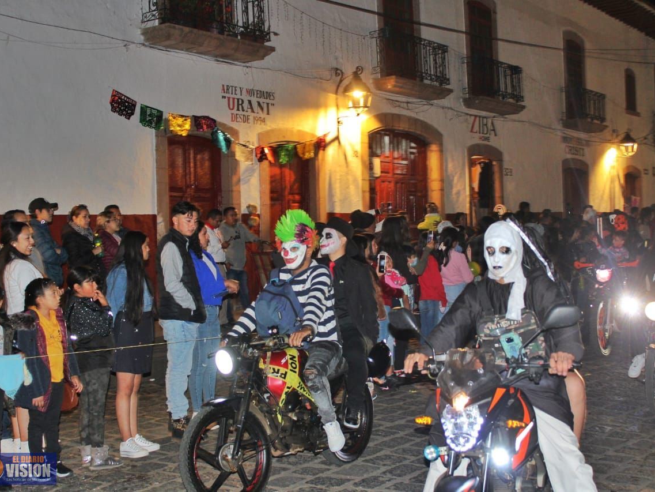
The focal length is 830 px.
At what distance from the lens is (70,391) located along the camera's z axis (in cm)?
619

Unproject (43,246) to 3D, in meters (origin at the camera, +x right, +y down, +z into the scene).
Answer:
(-3.36, 0.01, 9.83)

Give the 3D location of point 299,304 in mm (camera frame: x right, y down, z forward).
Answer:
(-196, 409, 5753)

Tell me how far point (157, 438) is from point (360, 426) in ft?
6.05

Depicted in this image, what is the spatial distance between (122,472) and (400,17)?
14.1 metres

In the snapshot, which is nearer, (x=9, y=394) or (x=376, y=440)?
(x=9, y=394)

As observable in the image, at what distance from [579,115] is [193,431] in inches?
876

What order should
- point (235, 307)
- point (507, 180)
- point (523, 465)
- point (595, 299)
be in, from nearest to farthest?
point (523, 465) → point (595, 299) → point (235, 307) → point (507, 180)

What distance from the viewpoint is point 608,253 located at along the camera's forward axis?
11.4 meters

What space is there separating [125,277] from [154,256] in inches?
260

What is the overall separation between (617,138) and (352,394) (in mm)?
24120

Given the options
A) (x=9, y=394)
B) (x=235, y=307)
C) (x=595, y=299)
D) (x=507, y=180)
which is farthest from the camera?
(x=507, y=180)

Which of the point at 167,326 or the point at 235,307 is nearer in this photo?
the point at 167,326

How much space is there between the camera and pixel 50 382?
5.80 meters

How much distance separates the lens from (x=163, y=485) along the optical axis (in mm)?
5664

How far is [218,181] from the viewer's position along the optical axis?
14394 mm

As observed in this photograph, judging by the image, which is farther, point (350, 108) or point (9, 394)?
point (350, 108)

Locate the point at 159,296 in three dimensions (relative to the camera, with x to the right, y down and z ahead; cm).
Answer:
(-139, 42, 688)

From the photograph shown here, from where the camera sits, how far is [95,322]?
612cm

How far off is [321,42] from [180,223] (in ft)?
32.4

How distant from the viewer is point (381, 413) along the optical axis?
7.64 m

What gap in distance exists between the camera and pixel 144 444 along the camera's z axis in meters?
6.44

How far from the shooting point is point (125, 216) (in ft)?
41.2
